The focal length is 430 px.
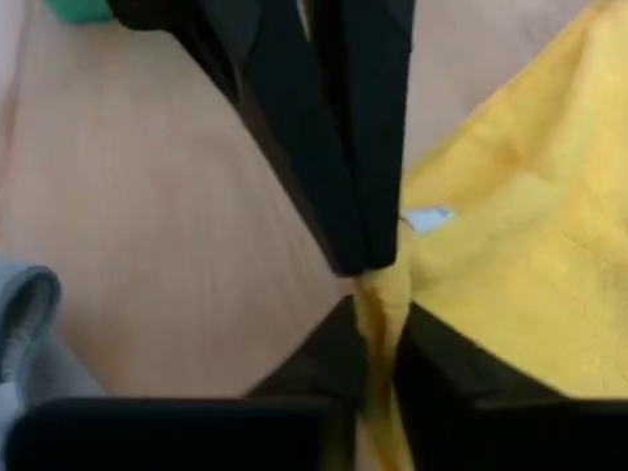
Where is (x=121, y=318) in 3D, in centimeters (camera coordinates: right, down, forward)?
(-7.6, 3.3, 17.0)

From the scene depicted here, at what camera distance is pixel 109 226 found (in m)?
0.194

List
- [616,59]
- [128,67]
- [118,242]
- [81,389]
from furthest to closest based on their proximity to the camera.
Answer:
[128,67] → [616,59] → [118,242] → [81,389]

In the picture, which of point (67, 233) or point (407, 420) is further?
point (67, 233)

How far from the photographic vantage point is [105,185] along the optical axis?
0.678ft

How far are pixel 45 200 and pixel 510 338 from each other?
0.212 m

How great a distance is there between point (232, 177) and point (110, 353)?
9.3 cm

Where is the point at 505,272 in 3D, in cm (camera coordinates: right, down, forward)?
(7.5, 1.5, 16.3)

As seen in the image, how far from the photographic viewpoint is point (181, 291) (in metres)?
0.175

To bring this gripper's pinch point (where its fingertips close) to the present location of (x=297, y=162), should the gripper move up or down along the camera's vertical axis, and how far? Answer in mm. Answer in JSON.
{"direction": "up", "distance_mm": 31}

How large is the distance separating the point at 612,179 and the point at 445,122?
8.0cm

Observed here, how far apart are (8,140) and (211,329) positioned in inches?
6.29

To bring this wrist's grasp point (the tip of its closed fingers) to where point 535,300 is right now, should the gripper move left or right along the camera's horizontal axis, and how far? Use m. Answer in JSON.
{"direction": "right", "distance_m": 0.070}

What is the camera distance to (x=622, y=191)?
176 millimetres

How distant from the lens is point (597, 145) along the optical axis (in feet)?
0.614

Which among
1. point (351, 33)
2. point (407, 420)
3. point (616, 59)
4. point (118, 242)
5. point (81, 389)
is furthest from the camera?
point (616, 59)

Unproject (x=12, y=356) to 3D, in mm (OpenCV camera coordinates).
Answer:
(-95, 38, 135)

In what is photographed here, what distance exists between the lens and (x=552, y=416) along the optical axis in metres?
0.039

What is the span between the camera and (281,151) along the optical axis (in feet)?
0.222

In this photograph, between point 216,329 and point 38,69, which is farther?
point 38,69

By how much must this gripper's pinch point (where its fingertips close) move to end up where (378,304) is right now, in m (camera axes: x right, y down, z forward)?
(-0.001, -0.005, -0.020)

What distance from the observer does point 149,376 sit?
0.517ft

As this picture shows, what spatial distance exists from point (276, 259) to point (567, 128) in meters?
0.142

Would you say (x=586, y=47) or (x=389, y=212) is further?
(x=586, y=47)

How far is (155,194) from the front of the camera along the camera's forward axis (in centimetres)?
20.2

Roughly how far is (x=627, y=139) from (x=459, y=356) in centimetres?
18.1

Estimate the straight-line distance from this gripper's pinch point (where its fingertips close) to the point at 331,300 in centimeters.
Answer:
6.1
